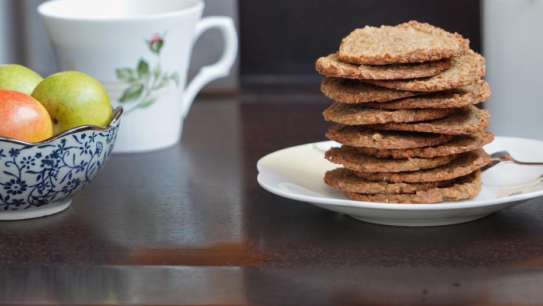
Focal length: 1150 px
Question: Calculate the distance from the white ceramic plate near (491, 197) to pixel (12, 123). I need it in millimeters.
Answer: around 246 millimeters

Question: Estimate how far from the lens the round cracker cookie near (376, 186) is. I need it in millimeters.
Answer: around 570 millimeters

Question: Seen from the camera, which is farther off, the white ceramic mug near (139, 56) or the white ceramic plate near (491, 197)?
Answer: the white ceramic mug

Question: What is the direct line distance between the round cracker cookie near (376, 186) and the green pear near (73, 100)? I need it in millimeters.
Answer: around 172 millimeters

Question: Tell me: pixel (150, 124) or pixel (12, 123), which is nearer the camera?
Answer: pixel (12, 123)

